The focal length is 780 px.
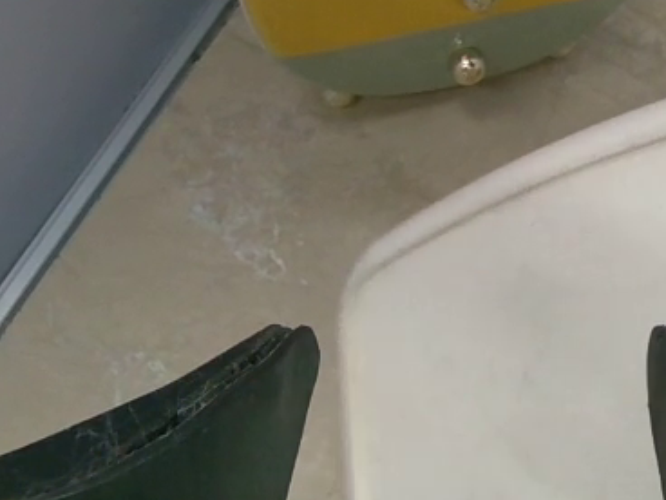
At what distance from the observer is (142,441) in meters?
0.10

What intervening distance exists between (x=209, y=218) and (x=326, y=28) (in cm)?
15.8

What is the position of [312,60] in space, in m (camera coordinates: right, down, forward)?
(-0.009, -0.103, 0.433)

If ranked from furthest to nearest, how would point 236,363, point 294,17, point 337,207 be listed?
point 337,207 > point 294,17 > point 236,363

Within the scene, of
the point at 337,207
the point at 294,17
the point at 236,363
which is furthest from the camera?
the point at 337,207

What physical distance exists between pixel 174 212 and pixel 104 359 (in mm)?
95

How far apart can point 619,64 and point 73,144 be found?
0.36 m

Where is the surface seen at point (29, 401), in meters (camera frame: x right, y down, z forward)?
(-0.164, 0.084, 0.491)

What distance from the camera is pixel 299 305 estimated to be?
1.607ft

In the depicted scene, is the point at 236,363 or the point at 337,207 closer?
the point at 236,363

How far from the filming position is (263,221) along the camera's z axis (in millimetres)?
508

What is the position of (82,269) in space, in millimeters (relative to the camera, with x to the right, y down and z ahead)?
(-144, 10, 511)

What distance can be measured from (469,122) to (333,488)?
0.24 m

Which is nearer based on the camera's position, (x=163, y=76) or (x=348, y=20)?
(x=348, y=20)

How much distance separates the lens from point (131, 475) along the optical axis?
0.09 meters

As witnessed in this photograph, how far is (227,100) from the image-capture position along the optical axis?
536 mm

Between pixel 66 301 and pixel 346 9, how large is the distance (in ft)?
0.81

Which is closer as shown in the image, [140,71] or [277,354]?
[277,354]

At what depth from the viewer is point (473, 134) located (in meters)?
0.51

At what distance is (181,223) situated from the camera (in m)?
0.51

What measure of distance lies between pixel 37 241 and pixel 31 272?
0.02 meters

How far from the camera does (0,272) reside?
1.742 feet

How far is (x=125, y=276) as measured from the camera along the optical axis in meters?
0.51
